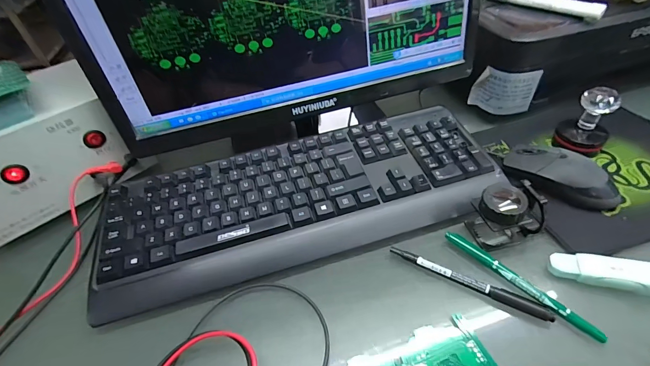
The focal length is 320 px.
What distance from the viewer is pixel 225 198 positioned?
1.154 ft

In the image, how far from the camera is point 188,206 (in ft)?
1.14

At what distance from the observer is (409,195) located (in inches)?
13.91

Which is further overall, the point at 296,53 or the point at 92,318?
the point at 296,53

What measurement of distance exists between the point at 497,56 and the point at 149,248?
0.47 metres

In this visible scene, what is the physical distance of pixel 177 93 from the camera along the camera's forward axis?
736 millimetres

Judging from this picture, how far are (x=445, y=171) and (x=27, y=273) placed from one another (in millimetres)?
526

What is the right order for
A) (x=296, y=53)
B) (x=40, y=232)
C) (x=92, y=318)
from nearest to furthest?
(x=92, y=318), (x=40, y=232), (x=296, y=53)

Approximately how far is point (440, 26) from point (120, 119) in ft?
1.26

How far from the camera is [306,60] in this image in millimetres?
737

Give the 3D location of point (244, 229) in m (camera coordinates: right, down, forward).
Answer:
(-0.081, 0.046, 0.327)

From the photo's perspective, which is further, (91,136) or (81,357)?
(91,136)

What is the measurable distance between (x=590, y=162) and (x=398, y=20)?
260mm

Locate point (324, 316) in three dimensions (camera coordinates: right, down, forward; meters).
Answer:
(0.000, 0.116, 0.284)

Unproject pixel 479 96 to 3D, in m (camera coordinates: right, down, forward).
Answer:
(0.219, -0.123, 0.462)

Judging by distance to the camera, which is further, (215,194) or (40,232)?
(40,232)

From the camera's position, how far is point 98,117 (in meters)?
0.37

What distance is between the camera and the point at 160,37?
0.32 meters

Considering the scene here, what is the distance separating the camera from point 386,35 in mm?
382

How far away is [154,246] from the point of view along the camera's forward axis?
32.0 cm

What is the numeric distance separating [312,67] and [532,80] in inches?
17.94

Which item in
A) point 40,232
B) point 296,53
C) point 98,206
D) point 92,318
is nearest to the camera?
point 92,318

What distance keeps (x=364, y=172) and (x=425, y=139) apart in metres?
0.09
